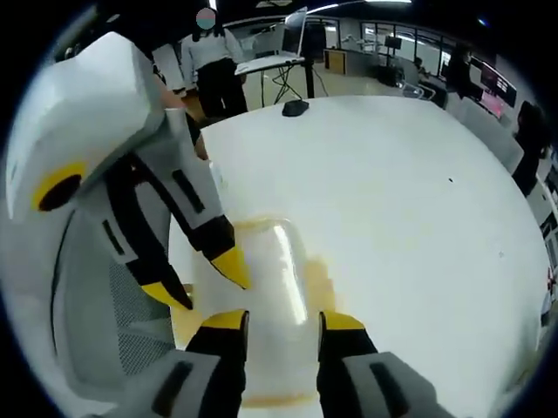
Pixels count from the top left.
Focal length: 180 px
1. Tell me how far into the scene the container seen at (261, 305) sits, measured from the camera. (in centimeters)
~20.4 cm
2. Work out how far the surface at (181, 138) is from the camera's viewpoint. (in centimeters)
~7.5 cm
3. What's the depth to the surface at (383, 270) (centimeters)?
~20.5 cm
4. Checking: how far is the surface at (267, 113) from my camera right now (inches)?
~19.5 in
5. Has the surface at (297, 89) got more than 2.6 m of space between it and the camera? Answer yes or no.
No
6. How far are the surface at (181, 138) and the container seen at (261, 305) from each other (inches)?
~7.6 in
